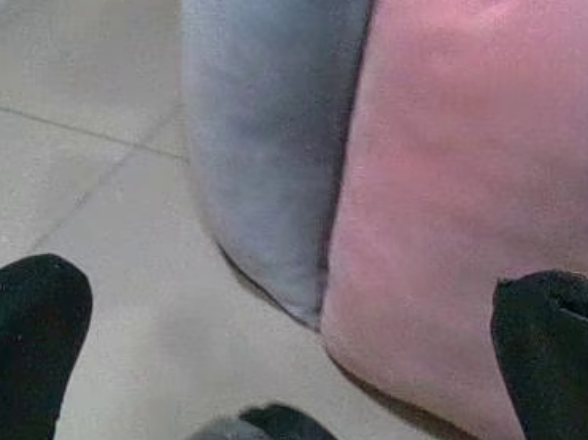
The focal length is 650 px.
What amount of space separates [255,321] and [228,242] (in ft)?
0.30

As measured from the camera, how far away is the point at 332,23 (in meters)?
0.49

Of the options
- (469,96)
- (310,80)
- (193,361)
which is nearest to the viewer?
(469,96)

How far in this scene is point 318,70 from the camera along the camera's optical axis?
0.52 metres

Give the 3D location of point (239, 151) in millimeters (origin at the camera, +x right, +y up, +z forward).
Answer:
(-50, 62, 597)

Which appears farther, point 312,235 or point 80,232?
point 80,232

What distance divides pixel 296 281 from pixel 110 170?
38.8cm

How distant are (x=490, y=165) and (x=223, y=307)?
38.8 centimetres

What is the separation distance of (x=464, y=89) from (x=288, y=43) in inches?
5.89

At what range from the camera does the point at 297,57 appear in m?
0.52

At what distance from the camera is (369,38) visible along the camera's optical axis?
501 millimetres

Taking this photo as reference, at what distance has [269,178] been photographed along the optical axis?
598mm

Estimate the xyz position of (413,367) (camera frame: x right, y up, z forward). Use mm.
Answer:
(99, -122, 546)

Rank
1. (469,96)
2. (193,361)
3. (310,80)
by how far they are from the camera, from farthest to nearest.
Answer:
(193,361), (310,80), (469,96)

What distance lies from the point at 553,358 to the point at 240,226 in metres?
0.58

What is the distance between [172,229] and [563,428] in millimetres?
757

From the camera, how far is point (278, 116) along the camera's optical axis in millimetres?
554

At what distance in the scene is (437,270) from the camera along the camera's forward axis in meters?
0.48

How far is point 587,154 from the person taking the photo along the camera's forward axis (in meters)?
0.39

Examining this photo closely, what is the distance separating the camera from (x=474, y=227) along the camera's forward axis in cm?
44.8

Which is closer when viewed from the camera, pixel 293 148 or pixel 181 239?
pixel 293 148

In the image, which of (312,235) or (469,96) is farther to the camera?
(312,235)

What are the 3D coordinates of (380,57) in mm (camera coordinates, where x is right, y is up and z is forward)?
(63, 118, 488)
